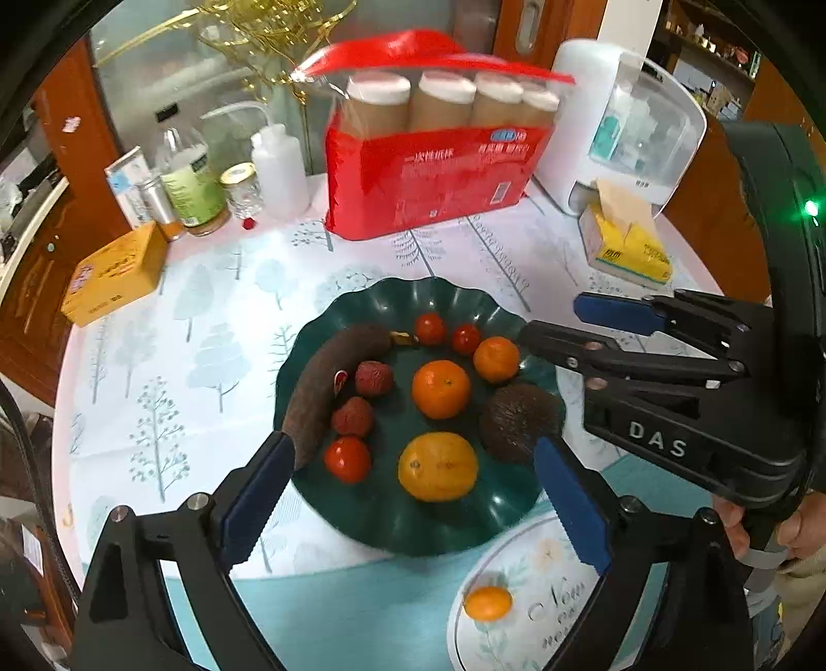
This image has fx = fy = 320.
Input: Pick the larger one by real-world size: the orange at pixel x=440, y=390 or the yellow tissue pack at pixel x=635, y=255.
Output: The yellow tissue pack.
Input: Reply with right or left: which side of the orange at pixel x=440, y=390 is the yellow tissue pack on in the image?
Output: Right.
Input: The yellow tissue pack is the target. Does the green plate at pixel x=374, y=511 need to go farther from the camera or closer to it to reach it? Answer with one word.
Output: Farther.
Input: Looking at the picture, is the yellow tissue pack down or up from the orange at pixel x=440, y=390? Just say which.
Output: Up.
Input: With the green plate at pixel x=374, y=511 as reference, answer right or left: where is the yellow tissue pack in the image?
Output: Right.
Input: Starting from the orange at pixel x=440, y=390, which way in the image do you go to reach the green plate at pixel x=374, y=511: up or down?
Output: Down.
